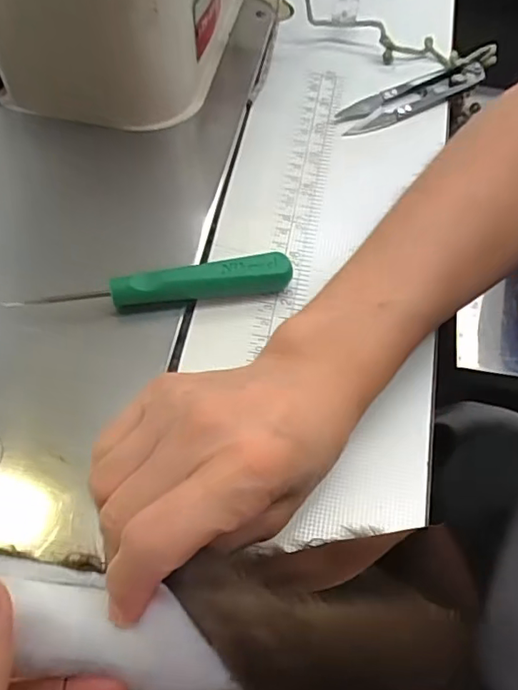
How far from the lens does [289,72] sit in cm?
38.0

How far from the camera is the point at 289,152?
34.0 cm

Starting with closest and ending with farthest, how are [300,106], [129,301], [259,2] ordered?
[129,301] → [300,106] → [259,2]

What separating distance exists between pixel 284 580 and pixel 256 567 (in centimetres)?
1.1

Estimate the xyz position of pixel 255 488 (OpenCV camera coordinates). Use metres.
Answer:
(-0.001, 0.043, 0.154)

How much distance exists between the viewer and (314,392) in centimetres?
20.2

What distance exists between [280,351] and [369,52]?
0.858ft

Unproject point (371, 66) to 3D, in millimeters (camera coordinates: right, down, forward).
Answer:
(73, -174, 387)

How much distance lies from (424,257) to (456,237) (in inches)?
0.61

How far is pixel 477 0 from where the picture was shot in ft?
4.501

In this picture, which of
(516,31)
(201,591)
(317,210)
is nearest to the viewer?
(201,591)

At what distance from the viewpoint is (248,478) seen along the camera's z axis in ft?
0.505

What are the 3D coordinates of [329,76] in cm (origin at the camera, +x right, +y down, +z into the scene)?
(4.4, -16.4, 37.8)

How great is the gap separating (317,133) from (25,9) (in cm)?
16.5

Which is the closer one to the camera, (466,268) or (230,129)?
(466,268)

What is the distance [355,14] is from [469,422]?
0.287m

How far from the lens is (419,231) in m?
0.245

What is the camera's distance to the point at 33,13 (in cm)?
31.6

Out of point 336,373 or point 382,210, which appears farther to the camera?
point 382,210

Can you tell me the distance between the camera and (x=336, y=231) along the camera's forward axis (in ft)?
1.003

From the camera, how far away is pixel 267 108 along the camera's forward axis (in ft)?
1.171

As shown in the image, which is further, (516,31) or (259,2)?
(516,31)

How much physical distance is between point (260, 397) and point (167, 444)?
0.037 m
